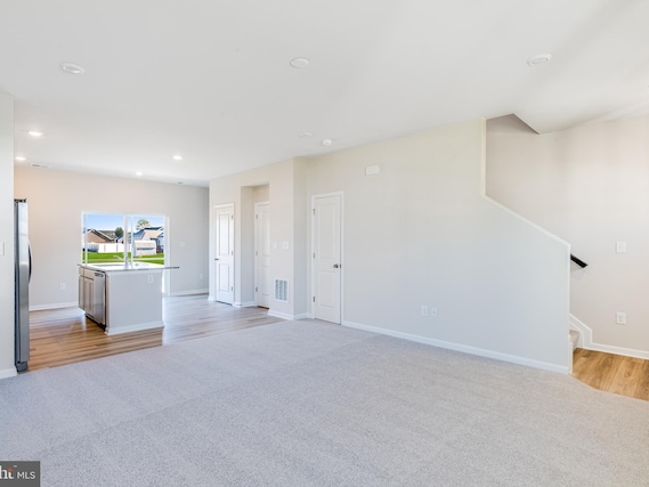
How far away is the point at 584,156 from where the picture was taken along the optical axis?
4.25 metres

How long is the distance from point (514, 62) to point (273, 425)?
3.36 metres

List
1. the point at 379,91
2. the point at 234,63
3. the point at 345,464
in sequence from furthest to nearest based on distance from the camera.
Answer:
the point at 379,91, the point at 234,63, the point at 345,464

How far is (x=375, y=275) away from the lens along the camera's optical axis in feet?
16.4

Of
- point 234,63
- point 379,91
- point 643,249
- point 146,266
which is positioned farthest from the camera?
point 146,266

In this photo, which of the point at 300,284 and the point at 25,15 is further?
the point at 300,284

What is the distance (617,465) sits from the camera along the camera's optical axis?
2.02m

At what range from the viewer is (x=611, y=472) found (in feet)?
6.42

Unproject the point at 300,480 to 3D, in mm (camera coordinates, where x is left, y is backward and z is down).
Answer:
(132, -1882, 1313)

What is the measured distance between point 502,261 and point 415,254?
41.9 inches

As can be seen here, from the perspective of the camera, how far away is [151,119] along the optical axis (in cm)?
400

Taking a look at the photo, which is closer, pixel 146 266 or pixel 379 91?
pixel 379 91

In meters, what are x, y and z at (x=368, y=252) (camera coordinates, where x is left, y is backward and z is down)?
(-0.67, -5.10, 0.14)

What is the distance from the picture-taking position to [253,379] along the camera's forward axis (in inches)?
130

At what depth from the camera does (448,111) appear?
375 cm

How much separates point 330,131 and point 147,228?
6.07 metres

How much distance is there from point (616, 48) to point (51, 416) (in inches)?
199

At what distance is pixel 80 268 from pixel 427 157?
249 inches

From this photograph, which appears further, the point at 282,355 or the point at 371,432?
the point at 282,355

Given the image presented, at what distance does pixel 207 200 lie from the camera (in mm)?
9252

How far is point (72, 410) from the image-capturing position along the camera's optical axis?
8.85 feet

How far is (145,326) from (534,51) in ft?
19.1

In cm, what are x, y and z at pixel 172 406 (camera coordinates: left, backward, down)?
(122, -275, 131)
